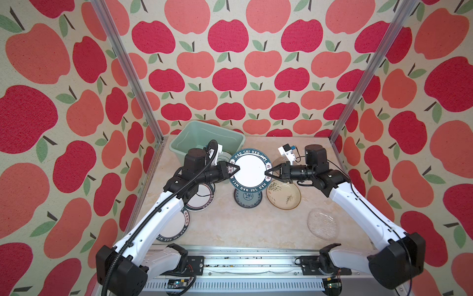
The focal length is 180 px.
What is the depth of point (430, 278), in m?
0.629
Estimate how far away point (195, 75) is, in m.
0.948
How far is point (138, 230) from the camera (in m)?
0.434
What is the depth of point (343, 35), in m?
0.811
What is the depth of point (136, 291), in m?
0.423
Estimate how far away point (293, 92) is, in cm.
103.2
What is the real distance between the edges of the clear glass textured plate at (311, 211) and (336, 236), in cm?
14.7
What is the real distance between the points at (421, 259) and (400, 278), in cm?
6.5
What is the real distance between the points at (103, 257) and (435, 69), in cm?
112.3
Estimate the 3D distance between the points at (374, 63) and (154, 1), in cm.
101.3
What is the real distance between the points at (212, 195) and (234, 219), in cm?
16.7
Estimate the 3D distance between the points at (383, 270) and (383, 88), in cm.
80.0
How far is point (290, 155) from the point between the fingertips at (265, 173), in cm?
12.1
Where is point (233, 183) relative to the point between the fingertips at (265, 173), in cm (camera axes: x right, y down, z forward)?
-12.6, 3.5, -3.6
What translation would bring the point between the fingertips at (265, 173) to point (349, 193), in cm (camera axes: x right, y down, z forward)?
20.5, 3.3, -20.8
